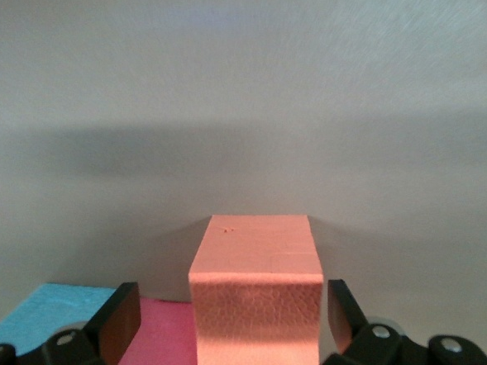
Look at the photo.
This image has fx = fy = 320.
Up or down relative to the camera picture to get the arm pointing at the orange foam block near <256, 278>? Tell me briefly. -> The gripper should go up.
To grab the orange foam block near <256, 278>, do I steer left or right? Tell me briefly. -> I'm going with right.
